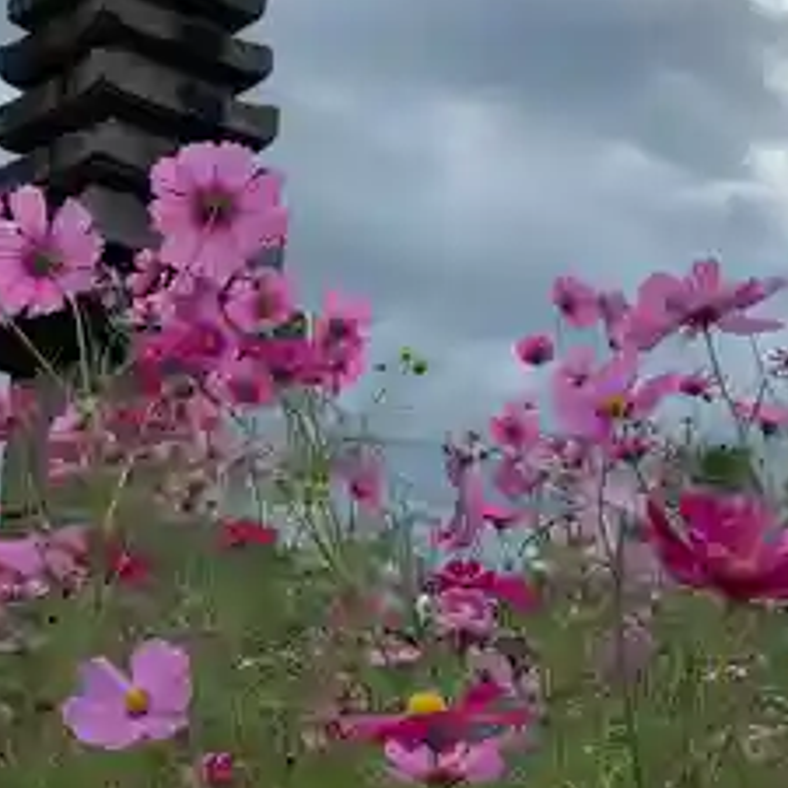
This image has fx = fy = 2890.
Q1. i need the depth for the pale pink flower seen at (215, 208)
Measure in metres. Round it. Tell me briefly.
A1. Its depth is about 1.3 metres.

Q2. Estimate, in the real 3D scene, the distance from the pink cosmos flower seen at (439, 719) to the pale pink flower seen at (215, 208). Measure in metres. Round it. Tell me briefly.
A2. I get 0.3 metres.

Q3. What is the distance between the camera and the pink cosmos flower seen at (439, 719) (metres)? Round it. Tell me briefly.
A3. Roughly 1.2 metres from the viewpoint.

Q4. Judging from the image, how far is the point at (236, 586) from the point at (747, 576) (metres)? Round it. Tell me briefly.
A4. Looks like 0.3 metres.

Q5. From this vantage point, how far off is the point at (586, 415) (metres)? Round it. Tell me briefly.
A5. Roughly 1.3 metres.

